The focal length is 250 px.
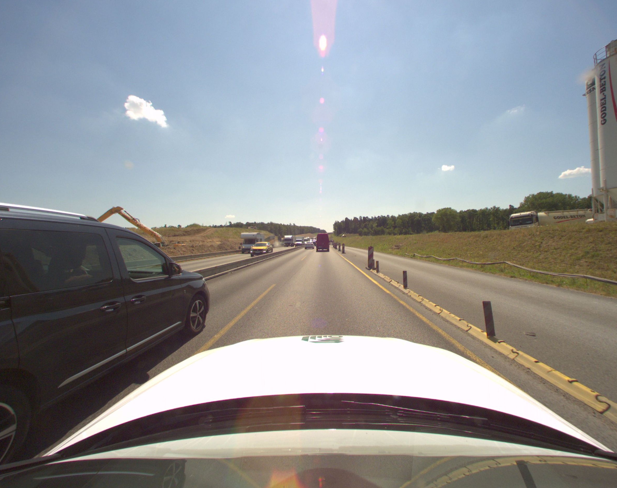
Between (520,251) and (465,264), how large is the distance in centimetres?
306

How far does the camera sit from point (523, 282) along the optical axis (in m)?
8.64

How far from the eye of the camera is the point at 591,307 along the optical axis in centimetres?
543

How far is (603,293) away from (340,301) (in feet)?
25.1

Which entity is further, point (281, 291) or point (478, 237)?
point (478, 237)

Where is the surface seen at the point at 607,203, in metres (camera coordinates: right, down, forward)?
(28.30, -3.83, 22.72)

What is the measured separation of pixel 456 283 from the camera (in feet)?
28.3

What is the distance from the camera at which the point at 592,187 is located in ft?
88.1

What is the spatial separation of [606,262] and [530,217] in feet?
85.2

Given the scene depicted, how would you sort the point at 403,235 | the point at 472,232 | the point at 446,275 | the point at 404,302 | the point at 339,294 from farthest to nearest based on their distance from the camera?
the point at 403,235 → the point at 472,232 → the point at 446,275 → the point at 339,294 → the point at 404,302

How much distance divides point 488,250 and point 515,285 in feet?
37.9

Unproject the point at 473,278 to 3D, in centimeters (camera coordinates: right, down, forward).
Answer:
(659, 134, 983)

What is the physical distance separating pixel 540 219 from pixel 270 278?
37.9m

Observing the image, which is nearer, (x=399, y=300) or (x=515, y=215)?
(x=399, y=300)

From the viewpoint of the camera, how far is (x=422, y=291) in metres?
7.35

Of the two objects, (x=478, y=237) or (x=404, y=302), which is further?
(x=478, y=237)

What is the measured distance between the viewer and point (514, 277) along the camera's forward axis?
10398 mm

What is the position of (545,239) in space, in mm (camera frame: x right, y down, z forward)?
(13869, -248, 14225)

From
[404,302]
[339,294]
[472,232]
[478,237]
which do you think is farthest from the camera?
[472,232]

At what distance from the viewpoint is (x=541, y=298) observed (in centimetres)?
630

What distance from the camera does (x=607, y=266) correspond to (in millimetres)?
9771

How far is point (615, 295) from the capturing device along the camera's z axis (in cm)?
665

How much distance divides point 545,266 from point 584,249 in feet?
5.59
